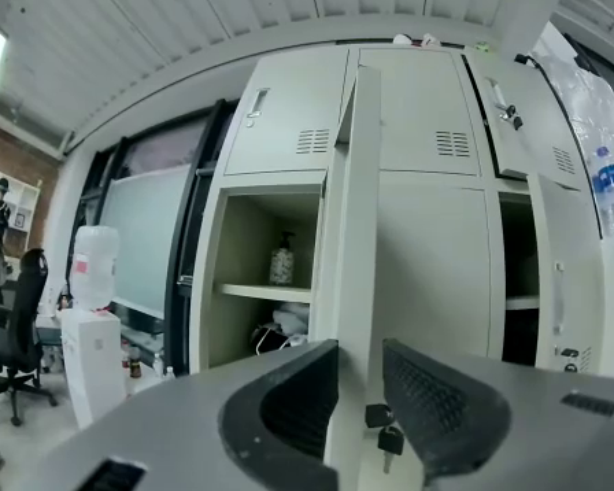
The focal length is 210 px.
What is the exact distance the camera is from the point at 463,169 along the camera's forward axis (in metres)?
0.303

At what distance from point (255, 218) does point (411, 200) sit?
0.424m

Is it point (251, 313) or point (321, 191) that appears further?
point (251, 313)

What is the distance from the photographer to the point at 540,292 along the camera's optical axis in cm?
17.5

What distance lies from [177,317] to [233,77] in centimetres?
180.3

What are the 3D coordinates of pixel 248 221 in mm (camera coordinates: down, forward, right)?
(-64, 567, -159)

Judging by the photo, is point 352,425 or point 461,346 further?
point 461,346

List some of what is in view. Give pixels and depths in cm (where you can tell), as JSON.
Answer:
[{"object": "white cable", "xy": [263, 338]}, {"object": "pale grey steel locker door", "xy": [361, 192], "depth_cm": 12.1}, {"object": "compartment shelf", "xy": [267, 292], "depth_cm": 43.4}, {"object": "small dark key", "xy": [387, 442]}]

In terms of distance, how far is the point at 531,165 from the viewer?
0.793ft

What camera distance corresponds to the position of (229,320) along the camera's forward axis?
0.512m

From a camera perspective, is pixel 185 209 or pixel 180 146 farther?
pixel 180 146

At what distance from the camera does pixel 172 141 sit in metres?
1.826

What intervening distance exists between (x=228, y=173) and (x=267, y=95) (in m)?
0.242

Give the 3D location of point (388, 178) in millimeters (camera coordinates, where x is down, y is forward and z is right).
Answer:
(-123, 346, 146)

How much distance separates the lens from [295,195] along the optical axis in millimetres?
444

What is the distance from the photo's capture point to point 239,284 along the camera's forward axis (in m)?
0.550

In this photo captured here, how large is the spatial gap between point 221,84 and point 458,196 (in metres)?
1.940

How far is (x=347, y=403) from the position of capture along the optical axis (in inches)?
4.18
